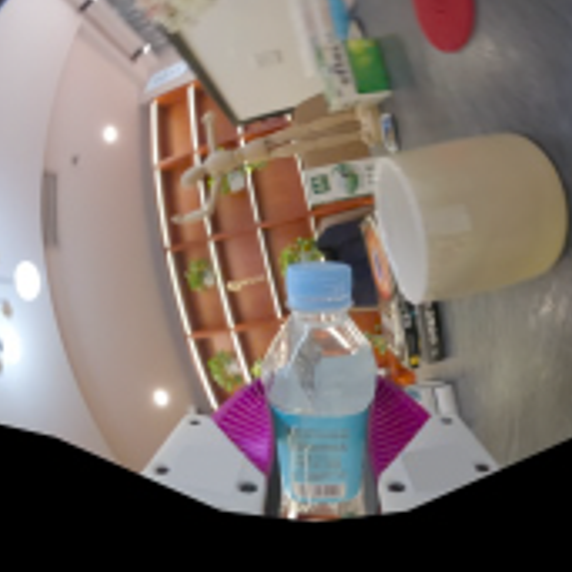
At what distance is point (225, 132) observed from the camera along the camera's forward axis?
2.312 m

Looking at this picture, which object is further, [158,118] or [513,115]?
[158,118]

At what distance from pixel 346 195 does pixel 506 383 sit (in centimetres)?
31.7

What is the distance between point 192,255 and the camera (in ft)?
8.374

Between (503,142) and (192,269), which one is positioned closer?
(503,142)

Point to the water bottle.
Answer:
[322,386]

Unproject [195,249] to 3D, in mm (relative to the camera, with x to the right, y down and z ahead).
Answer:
(-819, -315, 2537)

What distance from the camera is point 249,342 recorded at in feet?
8.626

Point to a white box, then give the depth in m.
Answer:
(339, 85), 0.275 m

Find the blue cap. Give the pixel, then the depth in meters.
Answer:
[322,282], 0.101 meters

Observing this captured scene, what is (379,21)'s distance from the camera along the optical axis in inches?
8.24

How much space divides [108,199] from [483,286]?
2479 millimetres

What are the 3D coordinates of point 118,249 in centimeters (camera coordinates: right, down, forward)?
(-134.3, -25.4, 204.0)

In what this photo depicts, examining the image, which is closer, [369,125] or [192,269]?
[369,125]

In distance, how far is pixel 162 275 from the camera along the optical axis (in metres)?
2.520

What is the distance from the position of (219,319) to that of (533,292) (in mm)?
2629

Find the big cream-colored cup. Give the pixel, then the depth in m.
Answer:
(476, 212), 0.095 m

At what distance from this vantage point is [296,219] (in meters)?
2.307

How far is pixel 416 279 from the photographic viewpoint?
14.2cm

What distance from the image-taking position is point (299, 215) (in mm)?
2286

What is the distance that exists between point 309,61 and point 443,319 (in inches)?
17.86
